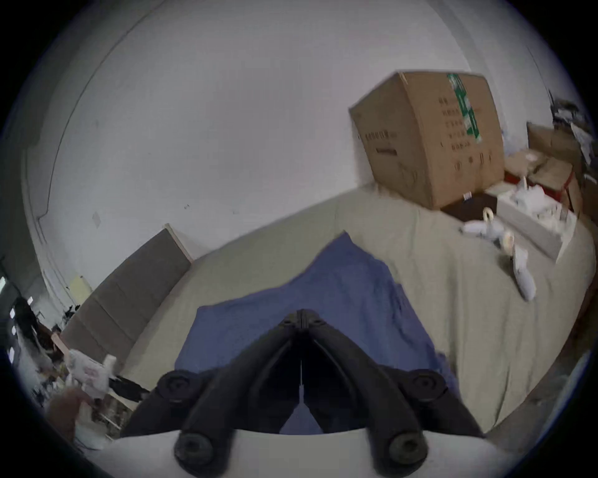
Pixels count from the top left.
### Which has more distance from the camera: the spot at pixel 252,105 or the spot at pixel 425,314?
spot at pixel 252,105

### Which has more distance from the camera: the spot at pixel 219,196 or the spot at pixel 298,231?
spot at pixel 219,196

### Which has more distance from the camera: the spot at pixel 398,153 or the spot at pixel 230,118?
spot at pixel 230,118

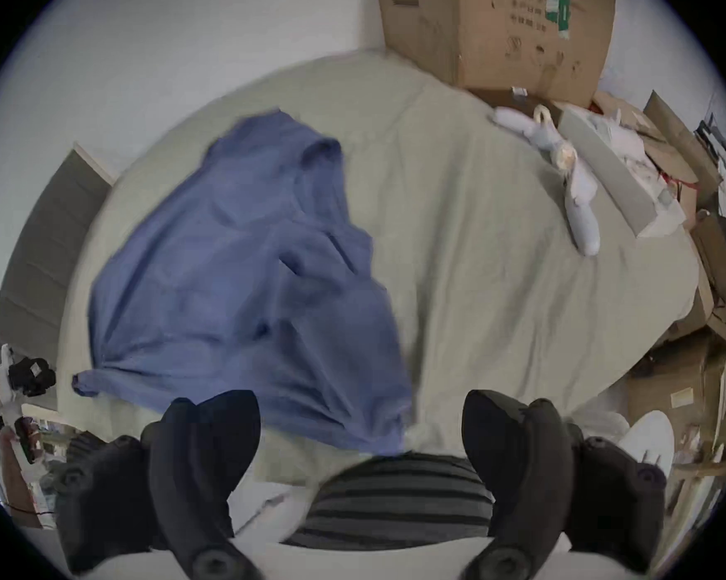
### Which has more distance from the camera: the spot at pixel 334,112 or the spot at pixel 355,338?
spot at pixel 334,112

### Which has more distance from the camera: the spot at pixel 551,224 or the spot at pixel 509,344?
spot at pixel 551,224

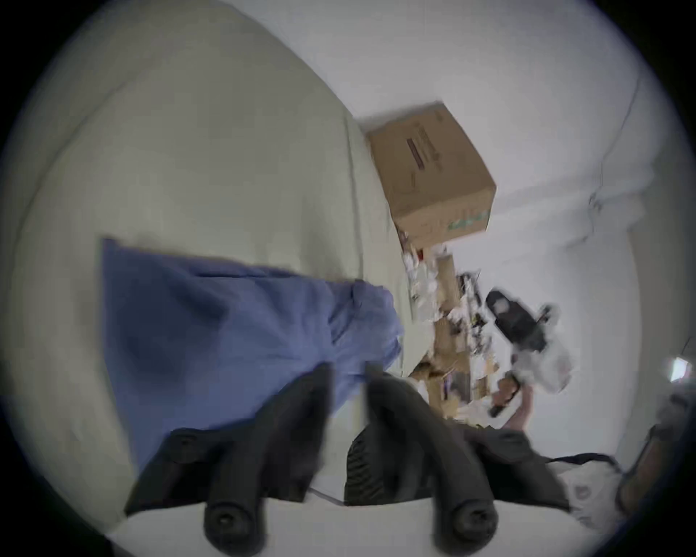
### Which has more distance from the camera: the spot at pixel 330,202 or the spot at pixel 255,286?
spot at pixel 330,202

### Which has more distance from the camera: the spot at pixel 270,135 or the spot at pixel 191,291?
spot at pixel 270,135

